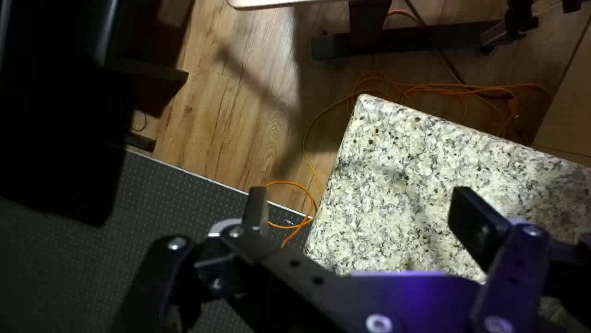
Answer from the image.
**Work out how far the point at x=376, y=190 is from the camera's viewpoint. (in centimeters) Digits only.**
48.5

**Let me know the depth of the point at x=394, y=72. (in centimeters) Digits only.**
127.5

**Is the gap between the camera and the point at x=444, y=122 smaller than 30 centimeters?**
no

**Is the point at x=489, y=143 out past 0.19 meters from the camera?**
yes

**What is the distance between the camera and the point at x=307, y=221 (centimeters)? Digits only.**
142.5

